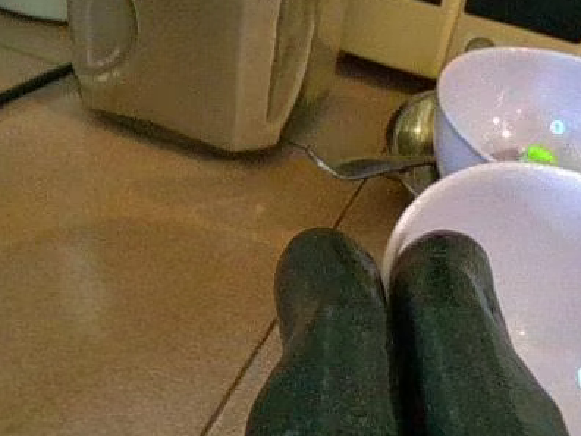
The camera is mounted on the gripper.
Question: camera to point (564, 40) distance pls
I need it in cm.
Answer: 33 centimetres

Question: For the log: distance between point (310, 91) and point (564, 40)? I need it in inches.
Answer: 6 inches

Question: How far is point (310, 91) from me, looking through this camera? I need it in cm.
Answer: 31 centimetres

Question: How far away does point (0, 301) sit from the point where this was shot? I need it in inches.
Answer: 8 inches

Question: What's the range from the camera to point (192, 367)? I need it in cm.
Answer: 20 centimetres

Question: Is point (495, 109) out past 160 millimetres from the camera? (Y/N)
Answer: Y

